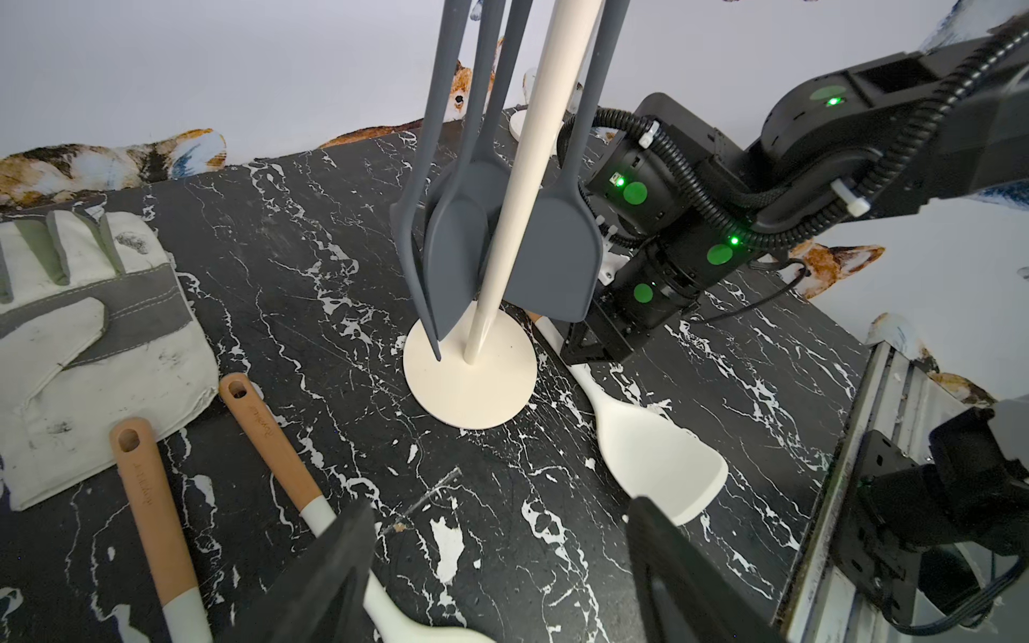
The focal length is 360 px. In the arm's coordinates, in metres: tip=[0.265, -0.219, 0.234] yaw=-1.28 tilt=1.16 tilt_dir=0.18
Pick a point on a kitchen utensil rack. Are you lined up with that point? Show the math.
Kitchen utensil rack: pixel (477, 389)
Going straight down, the gripper lands at: (429, 583)
Gap right in the picture ≈ 0.026 m
Gap up in the picture ≈ 0.147 m
Picture right, in the arm's axes = (cos(yaw), sin(yaw)) = (cos(-1.28), sin(-1.28)) = (0.287, -0.958)
Picture up, in the arm's axes = (-sin(yaw), cos(yaw)) = (0.958, 0.287)
Move = gap right * picture right + gap up * picture up = 0.026 * (0.287, -0.958) + 0.147 * (0.958, 0.287) = (0.148, 0.017) m
New position = tip + move = (0.265, -0.219) + (0.148, 0.017) = (0.413, -0.202) m
Distance to move = sqrt(0.148^2 + 0.017^2) = 0.149 m
Lined up (within 0.02 m)? 0.149 >= 0.02, so no
